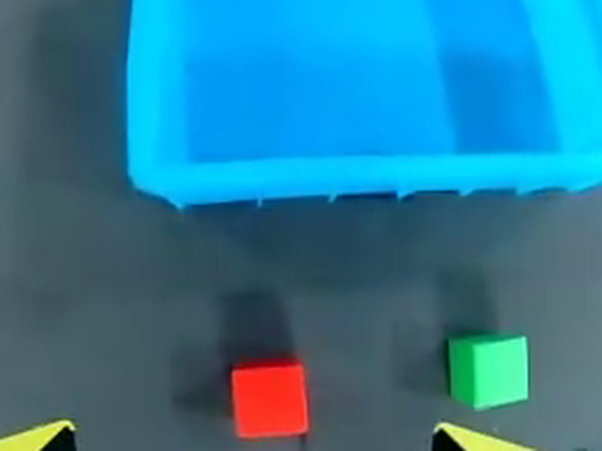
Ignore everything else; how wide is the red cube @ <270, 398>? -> About 32 mm
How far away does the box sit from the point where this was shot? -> About 171 mm
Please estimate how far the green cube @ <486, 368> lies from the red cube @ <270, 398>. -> About 96 mm
